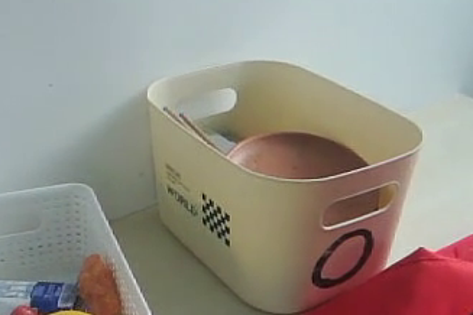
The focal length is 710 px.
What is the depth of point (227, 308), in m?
0.647
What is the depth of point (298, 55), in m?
0.832
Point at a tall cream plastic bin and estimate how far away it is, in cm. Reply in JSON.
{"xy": [253, 226], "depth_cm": 59.2}
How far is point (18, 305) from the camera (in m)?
0.565
